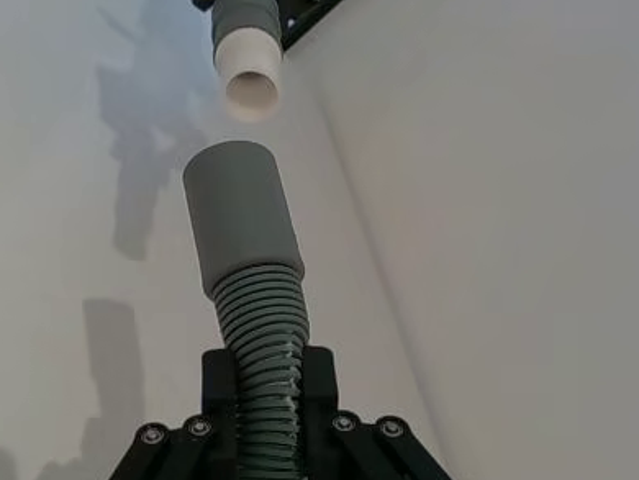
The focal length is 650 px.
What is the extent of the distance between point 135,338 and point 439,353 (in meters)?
0.40

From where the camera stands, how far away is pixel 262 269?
0.18 meters

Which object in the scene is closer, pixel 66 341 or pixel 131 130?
pixel 66 341

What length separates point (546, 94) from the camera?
2.322ft

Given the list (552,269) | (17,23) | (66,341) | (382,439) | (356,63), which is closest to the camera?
(382,439)

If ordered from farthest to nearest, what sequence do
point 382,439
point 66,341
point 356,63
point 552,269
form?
point 356,63 > point 552,269 > point 66,341 > point 382,439

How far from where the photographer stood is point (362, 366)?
0.59m

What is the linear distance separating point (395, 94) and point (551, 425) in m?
0.47

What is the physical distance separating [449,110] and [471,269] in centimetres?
20.9

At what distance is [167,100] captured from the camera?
54.4 cm

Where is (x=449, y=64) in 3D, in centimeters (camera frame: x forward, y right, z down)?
(81.8, 15.5, -21.1)

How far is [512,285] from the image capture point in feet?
2.13

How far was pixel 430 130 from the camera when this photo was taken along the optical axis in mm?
801

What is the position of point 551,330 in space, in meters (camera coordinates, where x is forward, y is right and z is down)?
(0.606, 0.208, 0.083)

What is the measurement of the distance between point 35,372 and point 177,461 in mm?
165

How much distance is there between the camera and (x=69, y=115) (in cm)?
41.7

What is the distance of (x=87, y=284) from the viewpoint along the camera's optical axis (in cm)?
34.0

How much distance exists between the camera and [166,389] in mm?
339

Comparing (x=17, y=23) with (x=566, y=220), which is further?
(x=566, y=220)

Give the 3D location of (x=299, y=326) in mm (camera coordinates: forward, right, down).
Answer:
(171, -6, 23)

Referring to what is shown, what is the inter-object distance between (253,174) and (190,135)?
36.5cm

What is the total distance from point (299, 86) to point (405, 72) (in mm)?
143

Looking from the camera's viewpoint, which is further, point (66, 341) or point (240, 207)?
point (66, 341)
